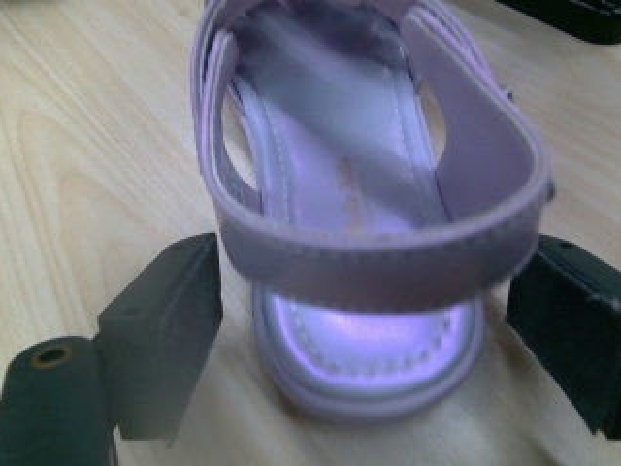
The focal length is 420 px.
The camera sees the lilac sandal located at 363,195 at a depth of 4.4 inches.
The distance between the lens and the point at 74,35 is 7.6 inches.
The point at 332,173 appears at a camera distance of 4.7 inches.
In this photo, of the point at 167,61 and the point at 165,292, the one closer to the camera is the point at 165,292.
